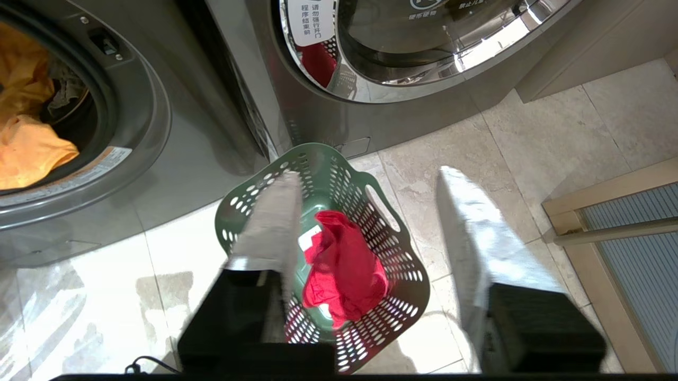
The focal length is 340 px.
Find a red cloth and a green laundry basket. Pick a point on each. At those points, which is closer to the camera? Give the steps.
Red cloth: pixel (347, 283), depth ≈ 77.7 cm
Green laundry basket: pixel (358, 339), depth ≈ 68.1 cm
Compare the depths: 68.1 < 77.7
Answer: green laundry basket
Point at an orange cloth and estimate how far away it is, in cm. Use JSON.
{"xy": [34, 151], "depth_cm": 53.3}
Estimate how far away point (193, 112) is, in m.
0.531
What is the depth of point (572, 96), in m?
1.033
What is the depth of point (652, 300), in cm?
74.1
